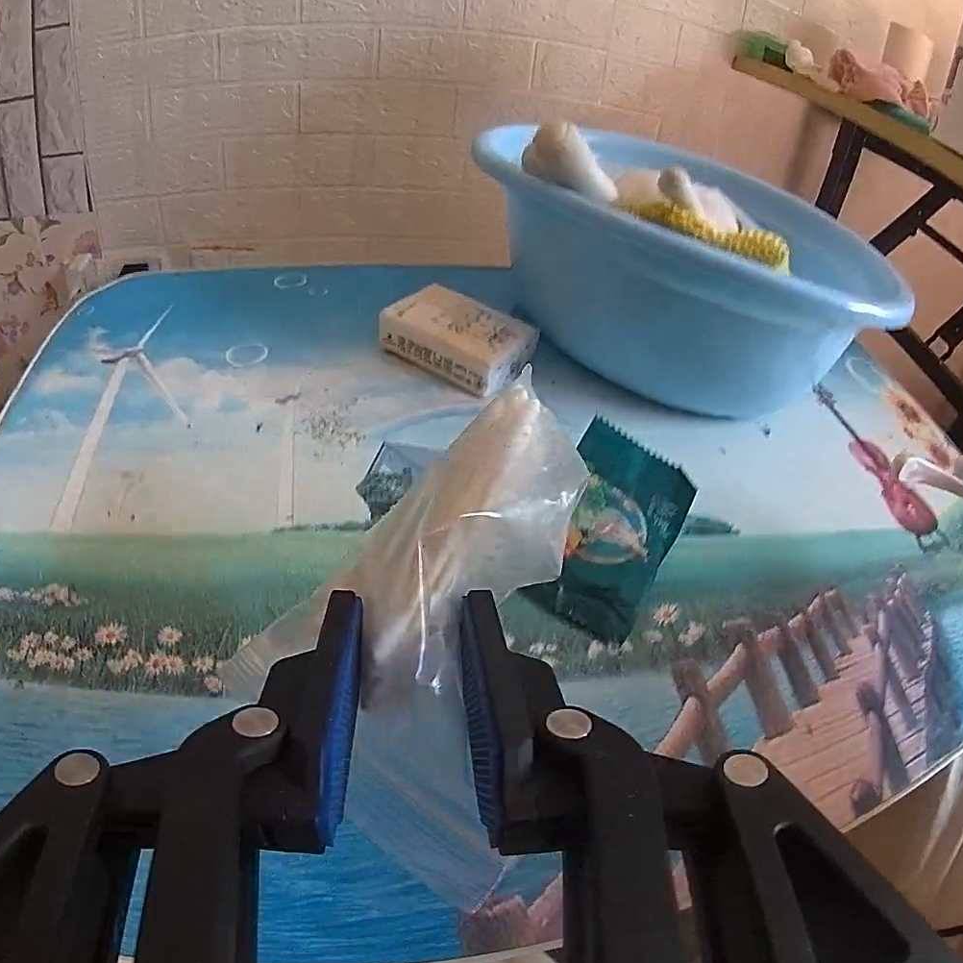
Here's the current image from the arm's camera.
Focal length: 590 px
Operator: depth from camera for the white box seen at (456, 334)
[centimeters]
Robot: Approx. 26.1 cm
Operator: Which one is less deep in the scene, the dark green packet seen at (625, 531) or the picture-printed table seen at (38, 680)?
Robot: The picture-printed table
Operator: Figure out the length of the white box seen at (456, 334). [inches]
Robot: Approx. 2.7 in
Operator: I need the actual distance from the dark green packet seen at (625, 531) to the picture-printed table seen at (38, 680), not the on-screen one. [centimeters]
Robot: Approx. 20.1 cm
